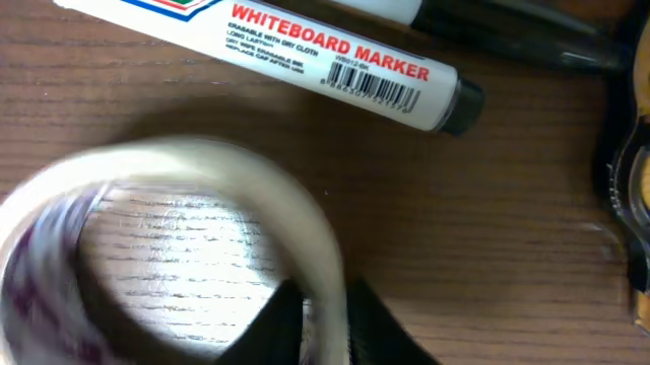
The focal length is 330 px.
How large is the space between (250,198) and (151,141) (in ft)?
0.101

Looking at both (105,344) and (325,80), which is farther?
(105,344)

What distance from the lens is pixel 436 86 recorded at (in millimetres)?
71

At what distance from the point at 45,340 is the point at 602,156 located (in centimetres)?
17.1

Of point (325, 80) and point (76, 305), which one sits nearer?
point (325, 80)

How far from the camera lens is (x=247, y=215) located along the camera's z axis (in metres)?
0.096

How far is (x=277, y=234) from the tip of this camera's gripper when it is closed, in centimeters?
2.3

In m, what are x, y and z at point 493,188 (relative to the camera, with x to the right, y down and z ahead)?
(0.048, 0.002, 0.092)

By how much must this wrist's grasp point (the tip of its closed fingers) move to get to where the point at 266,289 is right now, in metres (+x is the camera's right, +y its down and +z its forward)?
(-0.017, -0.001, 0.007)

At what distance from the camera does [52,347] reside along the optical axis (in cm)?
10.2

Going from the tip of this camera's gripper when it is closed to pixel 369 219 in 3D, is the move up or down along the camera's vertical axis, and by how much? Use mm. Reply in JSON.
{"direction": "up", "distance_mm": 24}

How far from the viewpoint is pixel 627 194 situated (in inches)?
3.25

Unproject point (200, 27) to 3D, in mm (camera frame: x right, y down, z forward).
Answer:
(-26, -33, 71)

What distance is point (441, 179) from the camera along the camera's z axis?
92 mm

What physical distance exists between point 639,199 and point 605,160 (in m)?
0.012

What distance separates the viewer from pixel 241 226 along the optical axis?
0.319 feet

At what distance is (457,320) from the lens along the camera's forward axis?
103 millimetres

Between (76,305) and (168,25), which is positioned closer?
(168,25)

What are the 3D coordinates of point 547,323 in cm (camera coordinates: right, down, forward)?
(7.1, 4.5, 10.2)

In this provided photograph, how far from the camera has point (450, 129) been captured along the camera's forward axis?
7.6 centimetres

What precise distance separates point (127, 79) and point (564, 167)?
12.2cm

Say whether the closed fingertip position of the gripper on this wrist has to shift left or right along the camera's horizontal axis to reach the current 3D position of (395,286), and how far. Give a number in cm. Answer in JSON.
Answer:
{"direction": "right", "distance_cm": 2.3}

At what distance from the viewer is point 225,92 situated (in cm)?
8.8

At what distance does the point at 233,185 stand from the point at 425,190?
5.4 cm

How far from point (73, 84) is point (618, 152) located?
0.145 meters
